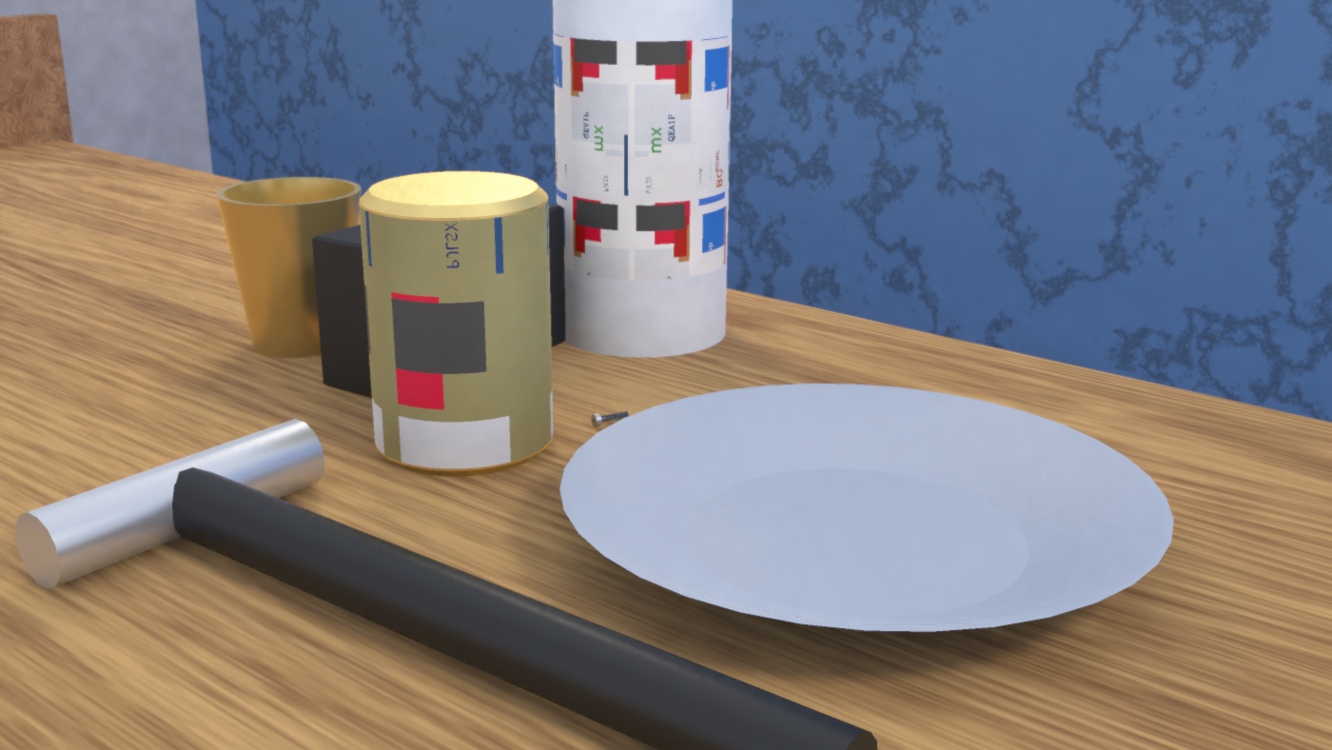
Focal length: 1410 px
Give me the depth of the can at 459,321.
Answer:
Approx. 53.7 centimetres
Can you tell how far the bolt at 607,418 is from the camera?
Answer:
Approx. 61.5 centimetres
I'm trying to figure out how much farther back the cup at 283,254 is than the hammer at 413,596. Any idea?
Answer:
Approx. 25.3 centimetres
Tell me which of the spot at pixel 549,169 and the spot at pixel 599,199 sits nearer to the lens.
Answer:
The spot at pixel 599,199
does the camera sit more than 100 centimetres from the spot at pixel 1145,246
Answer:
Nope
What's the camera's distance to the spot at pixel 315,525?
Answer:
Approx. 45.8 centimetres
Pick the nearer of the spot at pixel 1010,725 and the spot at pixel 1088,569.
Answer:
The spot at pixel 1010,725
